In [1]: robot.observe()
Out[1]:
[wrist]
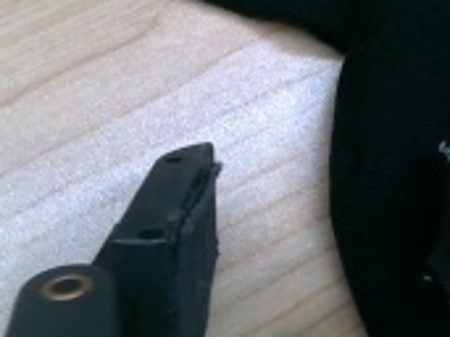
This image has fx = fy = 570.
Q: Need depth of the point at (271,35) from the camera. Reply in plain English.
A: It's 13.1 cm away.
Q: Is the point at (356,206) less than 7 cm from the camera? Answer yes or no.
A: no
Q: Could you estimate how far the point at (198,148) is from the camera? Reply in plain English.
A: I'd say 9.7 cm.
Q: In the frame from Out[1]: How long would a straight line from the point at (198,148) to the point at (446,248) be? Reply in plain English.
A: It comes to 4.4 cm.
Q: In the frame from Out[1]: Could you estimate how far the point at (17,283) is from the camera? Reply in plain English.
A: Roughly 10.6 cm.
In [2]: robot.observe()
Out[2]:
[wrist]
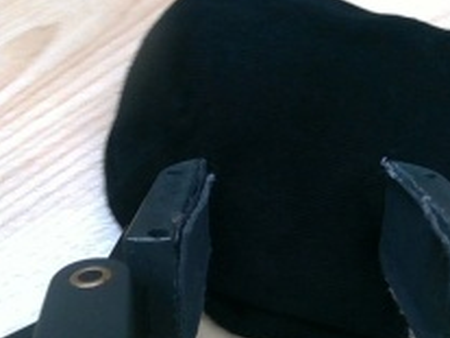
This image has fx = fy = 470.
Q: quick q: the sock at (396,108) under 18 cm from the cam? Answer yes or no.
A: yes
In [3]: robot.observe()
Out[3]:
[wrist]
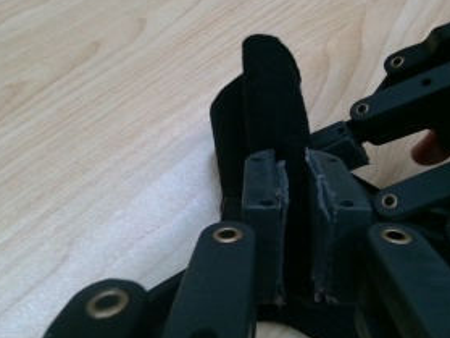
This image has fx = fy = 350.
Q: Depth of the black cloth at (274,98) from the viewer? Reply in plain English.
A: Depth: 9.3 cm.
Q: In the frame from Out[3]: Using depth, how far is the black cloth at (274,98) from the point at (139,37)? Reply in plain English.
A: Roughly 15.2 cm.
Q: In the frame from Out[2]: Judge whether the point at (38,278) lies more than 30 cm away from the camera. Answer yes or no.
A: no
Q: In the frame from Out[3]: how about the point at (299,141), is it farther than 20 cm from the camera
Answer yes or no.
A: no
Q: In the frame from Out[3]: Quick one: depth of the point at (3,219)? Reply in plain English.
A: Depth: 15.4 cm.
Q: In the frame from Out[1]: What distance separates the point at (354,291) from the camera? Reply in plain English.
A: Roughly 10.3 cm from the viewpoint.
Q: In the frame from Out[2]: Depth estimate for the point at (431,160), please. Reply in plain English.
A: Its depth is about 10.1 cm.
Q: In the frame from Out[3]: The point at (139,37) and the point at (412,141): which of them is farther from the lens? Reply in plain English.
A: The point at (139,37) is the more distant one.
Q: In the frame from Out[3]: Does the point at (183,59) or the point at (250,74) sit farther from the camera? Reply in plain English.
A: The point at (183,59) is more distant.
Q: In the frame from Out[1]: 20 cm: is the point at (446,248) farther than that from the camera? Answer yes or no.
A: no
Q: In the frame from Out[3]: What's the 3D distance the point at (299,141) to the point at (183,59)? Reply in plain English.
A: Straight line: 13.5 cm.
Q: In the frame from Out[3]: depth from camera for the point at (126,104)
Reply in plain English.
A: I'd estimate 18.9 cm.
